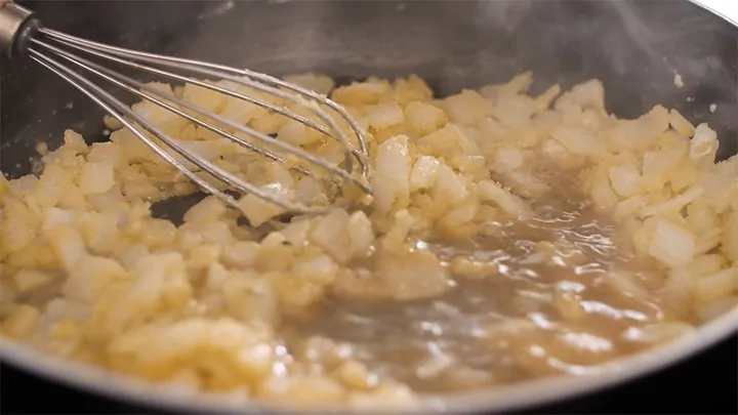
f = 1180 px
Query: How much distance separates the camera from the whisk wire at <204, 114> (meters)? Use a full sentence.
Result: The depth of the whisk wire at <204, 114> is 0.338 m.
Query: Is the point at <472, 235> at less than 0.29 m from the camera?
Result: no
